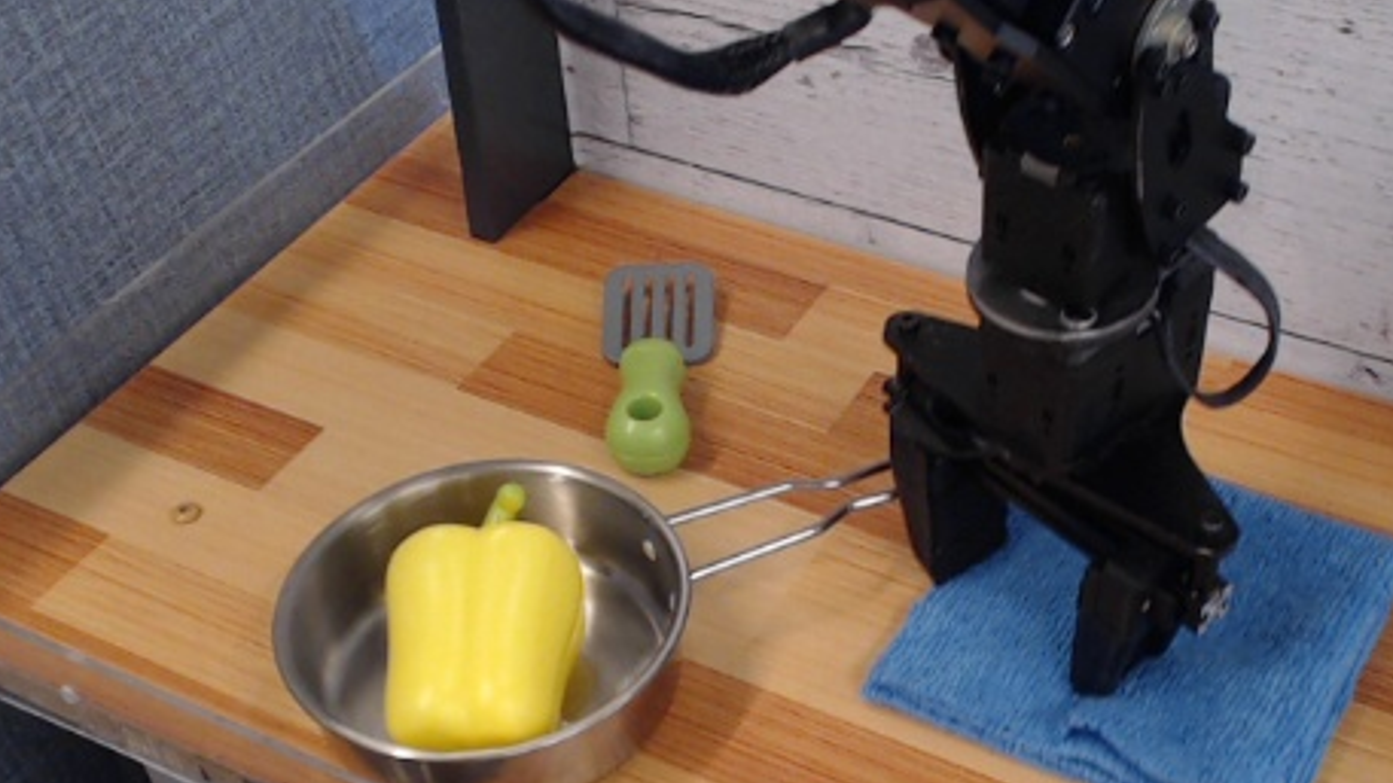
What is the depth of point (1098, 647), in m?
0.425
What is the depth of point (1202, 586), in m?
0.403
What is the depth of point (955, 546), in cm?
47.4
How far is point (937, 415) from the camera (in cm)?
43.9
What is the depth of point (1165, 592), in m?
0.408
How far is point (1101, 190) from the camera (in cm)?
34.6
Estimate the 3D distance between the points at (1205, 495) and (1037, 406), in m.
0.041
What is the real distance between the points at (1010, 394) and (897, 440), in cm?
5.0
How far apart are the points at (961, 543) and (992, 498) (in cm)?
1.4
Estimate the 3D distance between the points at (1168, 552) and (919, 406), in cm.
7.3
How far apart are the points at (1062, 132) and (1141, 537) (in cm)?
9.6
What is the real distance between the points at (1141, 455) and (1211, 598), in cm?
3.5
